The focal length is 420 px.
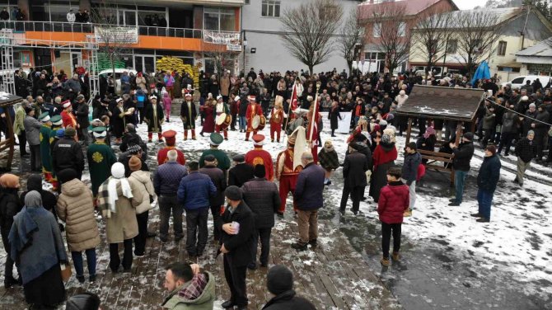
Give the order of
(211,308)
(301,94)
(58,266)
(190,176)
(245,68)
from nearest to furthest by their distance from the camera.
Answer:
(211,308) → (58,266) → (190,176) → (301,94) → (245,68)

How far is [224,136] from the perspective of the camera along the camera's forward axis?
51.2ft

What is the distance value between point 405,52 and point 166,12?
725 inches

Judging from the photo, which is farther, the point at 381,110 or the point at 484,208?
the point at 381,110

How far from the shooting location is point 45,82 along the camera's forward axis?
18984mm

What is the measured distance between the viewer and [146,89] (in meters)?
19.0

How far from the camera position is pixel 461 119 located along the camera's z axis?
36.1 feet

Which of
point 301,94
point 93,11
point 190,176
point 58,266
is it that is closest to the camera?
point 58,266

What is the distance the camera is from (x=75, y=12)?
3120 cm

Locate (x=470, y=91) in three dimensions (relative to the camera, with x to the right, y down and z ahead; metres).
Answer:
(5.54, -1.82, 12.01)

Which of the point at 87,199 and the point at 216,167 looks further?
the point at 216,167

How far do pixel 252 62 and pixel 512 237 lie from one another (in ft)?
92.1

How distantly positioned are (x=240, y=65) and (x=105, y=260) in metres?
28.5

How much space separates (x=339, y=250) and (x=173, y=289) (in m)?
4.40

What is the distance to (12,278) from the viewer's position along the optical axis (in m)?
5.76

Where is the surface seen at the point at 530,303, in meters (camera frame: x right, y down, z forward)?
(3.71, 2.16, 6.14)

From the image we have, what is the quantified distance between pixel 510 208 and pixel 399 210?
5.02m

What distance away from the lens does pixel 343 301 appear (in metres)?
5.82

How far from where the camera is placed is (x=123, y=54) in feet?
93.7

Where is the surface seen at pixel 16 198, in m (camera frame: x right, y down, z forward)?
(-3.35, 0.56, 5.44)

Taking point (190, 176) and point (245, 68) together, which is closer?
point (190, 176)

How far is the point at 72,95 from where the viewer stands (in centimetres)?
1530

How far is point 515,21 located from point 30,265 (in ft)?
144
